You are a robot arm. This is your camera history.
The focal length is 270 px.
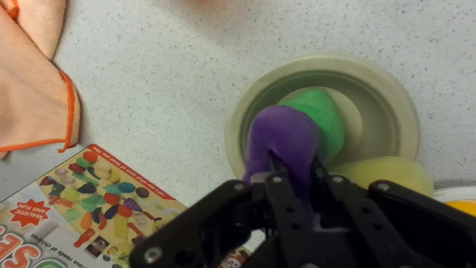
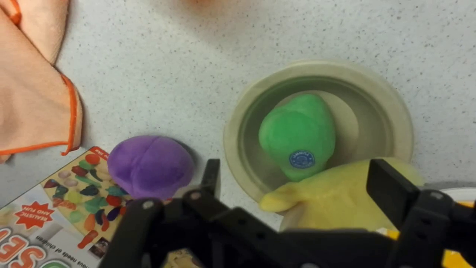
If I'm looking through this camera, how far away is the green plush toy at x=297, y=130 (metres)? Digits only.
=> 0.202
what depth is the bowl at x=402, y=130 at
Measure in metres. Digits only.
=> 0.207
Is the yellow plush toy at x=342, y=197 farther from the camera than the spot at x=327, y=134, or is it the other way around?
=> spot at x=327, y=134
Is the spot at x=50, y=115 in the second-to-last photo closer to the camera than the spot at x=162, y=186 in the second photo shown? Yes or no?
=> No.
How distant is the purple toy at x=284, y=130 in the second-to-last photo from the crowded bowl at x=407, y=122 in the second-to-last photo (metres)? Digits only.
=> 0.114
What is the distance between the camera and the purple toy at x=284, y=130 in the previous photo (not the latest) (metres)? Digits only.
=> 0.152
